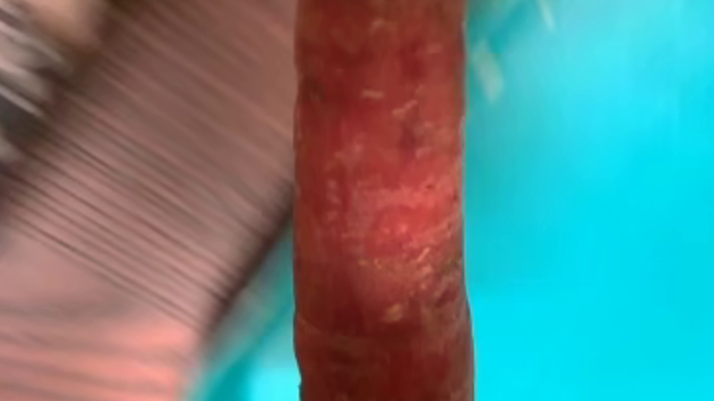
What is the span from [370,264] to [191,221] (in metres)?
0.102

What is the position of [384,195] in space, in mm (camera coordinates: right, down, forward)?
(3, -1, 70)

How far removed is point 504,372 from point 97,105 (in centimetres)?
13.2

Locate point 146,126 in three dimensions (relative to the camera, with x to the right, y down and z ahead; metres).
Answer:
(-0.049, -0.017, 0.152)

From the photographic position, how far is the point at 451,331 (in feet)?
0.242

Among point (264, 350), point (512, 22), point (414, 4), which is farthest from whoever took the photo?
point (264, 350)

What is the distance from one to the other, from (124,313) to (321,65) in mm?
126

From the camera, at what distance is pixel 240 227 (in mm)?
164

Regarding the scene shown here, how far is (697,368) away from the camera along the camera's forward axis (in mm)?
191

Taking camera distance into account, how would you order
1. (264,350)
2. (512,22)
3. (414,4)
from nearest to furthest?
(414,4), (512,22), (264,350)

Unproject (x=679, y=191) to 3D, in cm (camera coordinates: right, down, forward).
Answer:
(8.6, -0.2, 16.6)

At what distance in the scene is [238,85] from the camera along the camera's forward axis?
14.9cm

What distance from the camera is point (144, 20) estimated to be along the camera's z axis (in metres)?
0.142

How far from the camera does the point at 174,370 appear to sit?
18.2cm

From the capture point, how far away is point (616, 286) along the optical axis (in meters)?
0.177

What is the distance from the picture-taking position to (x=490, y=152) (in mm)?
158

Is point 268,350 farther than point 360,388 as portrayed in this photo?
Yes

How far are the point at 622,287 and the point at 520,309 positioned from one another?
0.030m

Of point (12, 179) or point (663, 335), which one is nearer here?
point (12, 179)

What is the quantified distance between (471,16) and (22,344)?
14.4cm

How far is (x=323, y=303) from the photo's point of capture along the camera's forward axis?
7.3cm
